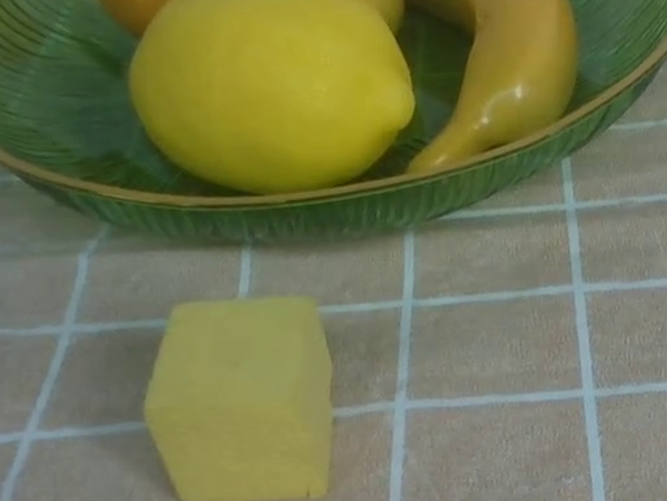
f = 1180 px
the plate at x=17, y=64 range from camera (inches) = 17.1
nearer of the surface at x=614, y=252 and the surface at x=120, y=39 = surface at x=614, y=252
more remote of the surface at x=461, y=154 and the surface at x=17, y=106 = surface at x=17, y=106
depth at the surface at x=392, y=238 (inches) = 14.0
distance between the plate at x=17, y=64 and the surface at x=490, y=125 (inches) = 7.1
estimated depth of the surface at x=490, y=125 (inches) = 13.6
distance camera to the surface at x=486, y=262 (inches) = 13.4
